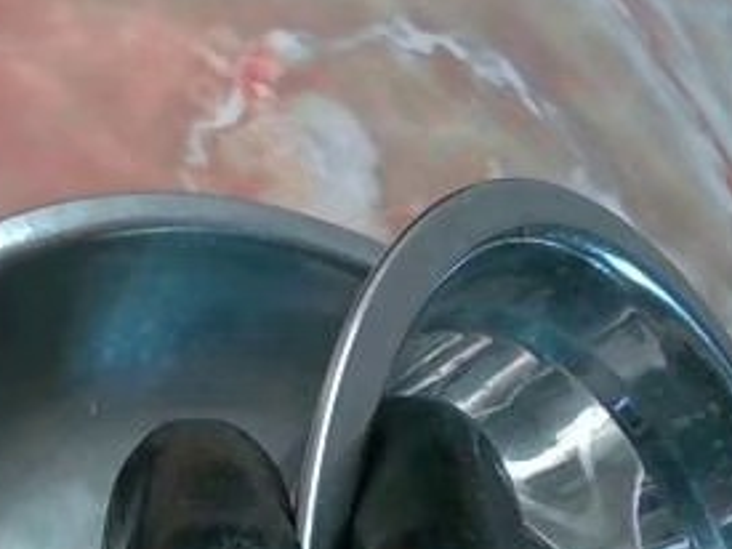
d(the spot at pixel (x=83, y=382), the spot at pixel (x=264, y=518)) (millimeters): 90
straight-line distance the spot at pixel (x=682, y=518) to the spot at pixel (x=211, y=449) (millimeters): 127
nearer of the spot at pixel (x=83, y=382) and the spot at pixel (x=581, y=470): spot at pixel (x=83, y=382)
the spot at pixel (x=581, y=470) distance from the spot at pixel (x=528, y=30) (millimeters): 241
